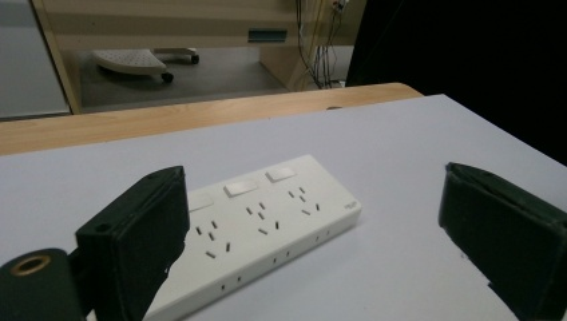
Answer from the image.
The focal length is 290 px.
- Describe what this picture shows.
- A white power strip with several sockets and switches lies on a white surface between two dark gripper fingers, with wooden furniture, cables and a wheeled base in the background.
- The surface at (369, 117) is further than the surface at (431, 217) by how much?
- 0.148 metres
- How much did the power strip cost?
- I can't tell what the power strip cost from a photo.
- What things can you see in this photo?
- I can see a power strip, a table with a white top and a wooden edge, dark gripper fingers, some hanging cables and a wheeled base on the floor.
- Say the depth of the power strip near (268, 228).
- 0.235 metres
